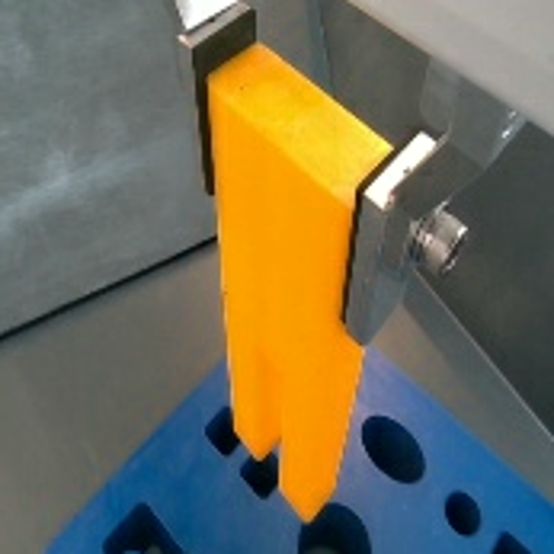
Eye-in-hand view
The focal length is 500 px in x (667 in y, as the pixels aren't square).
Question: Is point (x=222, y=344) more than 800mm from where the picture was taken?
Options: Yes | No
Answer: No

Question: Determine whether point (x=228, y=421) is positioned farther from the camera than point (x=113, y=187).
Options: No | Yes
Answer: No

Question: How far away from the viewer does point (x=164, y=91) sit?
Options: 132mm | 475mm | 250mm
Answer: 475mm

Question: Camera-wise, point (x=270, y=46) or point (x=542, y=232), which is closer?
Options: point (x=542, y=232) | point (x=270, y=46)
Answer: point (x=542, y=232)

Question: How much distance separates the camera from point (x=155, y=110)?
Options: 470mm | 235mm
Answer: 470mm

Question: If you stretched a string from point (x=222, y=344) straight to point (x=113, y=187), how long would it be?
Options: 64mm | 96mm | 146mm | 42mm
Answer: 146mm

